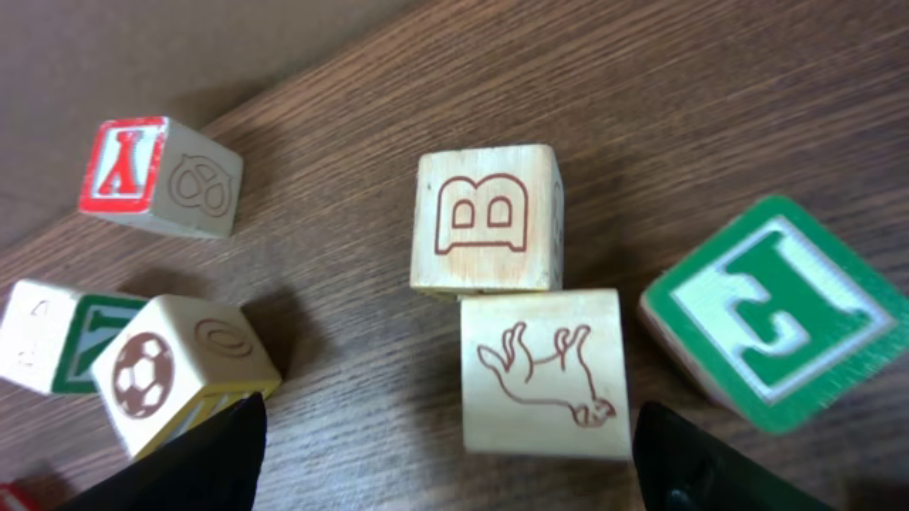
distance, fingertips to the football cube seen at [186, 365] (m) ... 0.067
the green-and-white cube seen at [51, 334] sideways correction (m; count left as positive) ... 0.114
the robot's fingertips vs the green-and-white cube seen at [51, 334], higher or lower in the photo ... lower
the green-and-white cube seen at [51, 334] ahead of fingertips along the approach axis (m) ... 0.037
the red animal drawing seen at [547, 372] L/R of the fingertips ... right
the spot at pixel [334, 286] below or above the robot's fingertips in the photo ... above
